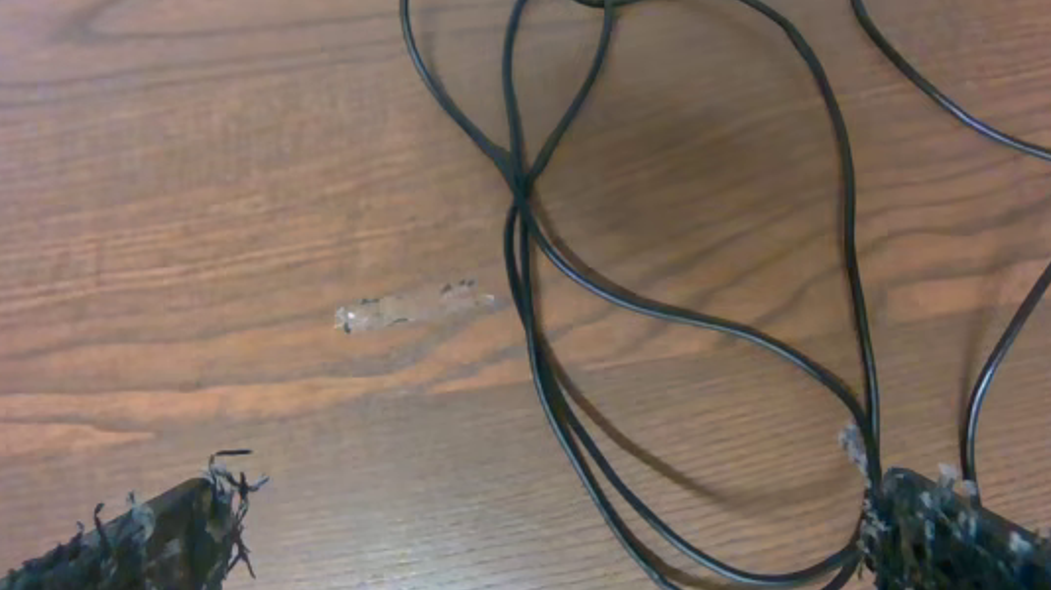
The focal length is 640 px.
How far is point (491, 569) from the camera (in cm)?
29.4
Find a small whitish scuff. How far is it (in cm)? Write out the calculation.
Position in the image: (455, 297)
Endpoints: (334, 322), (487, 293)
Apparent span = sqrt((487 - 334)**2 + (322 - 293)**2) = 156 px
Real span ~ 7.9 cm
Distance from the camera = focal length * real span / apparent span = 640 * 7.9 / 156 = 32.4 cm
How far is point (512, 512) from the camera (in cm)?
29.9
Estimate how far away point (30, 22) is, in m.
0.377
